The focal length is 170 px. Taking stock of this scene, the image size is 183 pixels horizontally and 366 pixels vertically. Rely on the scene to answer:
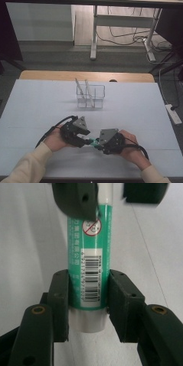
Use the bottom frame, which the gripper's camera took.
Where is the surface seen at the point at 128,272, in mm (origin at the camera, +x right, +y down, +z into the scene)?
(33, -2, 156)

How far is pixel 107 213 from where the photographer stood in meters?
0.077

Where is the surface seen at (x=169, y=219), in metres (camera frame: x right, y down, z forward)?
(0.087, -0.061, 0.196)

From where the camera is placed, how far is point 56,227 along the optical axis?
0.148 meters

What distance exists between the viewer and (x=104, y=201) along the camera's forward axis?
75 millimetres

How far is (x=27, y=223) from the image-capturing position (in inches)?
5.51

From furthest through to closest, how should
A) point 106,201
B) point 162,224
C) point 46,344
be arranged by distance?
point 162,224
point 106,201
point 46,344

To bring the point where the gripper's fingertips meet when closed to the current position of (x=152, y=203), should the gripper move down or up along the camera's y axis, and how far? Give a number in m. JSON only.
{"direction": "up", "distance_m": 0.043}

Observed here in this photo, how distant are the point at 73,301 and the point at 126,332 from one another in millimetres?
29

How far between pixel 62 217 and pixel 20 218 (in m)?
0.038

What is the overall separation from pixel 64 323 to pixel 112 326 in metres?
0.075

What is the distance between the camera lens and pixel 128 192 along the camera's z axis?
97 millimetres

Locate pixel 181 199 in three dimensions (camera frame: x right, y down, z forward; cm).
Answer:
(11.0, -9.2, 21.5)

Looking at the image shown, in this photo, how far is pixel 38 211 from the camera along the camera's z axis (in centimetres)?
14.7

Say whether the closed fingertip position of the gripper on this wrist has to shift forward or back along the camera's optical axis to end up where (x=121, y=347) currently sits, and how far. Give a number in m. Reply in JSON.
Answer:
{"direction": "forward", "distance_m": 0.019}

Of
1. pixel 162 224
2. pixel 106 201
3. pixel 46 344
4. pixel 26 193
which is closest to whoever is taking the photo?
pixel 46 344

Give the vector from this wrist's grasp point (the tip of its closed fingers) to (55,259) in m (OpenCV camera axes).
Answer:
(-0.027, -0.019, 0.025)

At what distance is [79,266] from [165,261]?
0.122 m

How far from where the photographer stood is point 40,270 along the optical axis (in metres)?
0.130

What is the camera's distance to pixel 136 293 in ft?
0.243

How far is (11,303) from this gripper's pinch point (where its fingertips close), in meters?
0.057

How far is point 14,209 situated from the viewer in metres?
0.141

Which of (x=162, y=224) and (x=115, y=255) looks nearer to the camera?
(x=115, y=255)

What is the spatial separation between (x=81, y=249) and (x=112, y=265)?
0.078 meters

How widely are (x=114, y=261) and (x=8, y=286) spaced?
93 mm

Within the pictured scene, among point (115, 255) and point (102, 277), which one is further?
point (115, 255)
